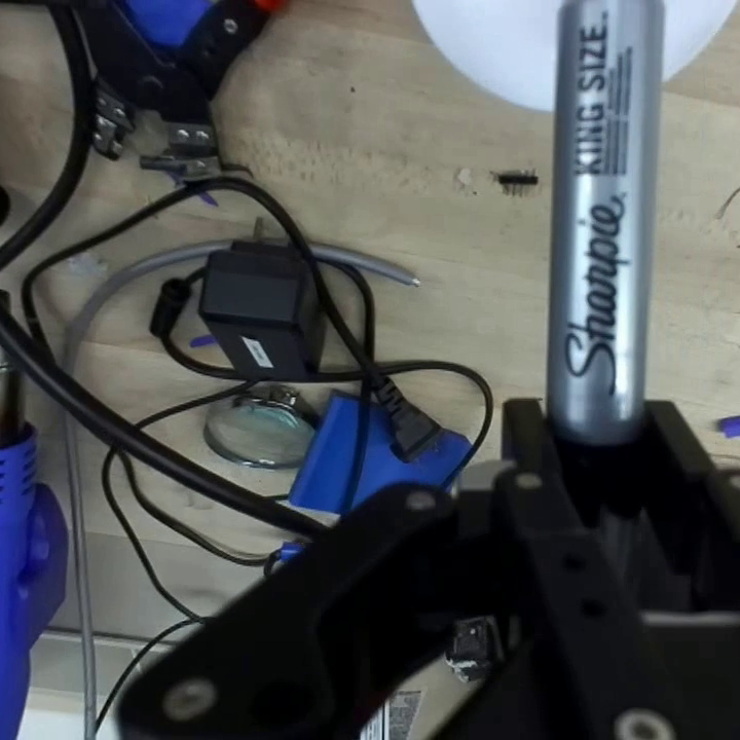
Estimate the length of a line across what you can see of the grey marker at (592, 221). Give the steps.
True span ≈ 2.0 cm
Edge pixels: (552, 220), (653, 224)
Span in pixels = √((653 − 552)² + (224 − 220)²) = 101 px
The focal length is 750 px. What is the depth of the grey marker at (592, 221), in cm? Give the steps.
Distance from the camera = focal length × true span ÷ span in pixels = 750 × 2.0 ÷ 101 = 14.9 cm
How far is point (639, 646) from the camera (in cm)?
8.1
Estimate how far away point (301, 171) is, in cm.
29.6
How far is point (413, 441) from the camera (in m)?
0.381
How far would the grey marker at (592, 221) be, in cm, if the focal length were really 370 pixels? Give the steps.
Distance from the camera = focal length × true span ÷ span in pixels = 370 × 2.0 ÷ 101 = 7.3 cm
